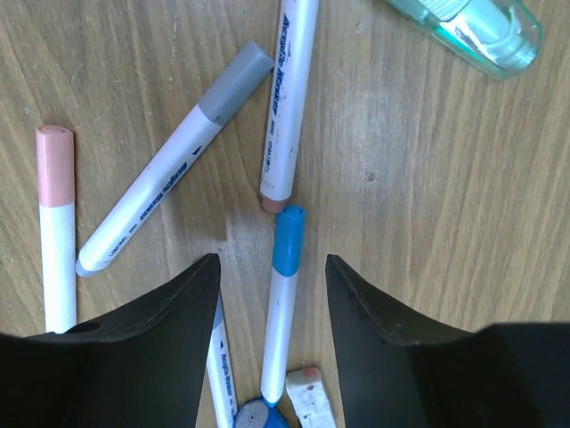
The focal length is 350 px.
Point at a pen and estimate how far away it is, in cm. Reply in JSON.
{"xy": [242, 76], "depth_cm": 12.7}
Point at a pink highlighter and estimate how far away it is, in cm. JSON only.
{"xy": [54, 140], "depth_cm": 13.0}
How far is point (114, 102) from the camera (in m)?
0.134
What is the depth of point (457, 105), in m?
0.142
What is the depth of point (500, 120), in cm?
14.6
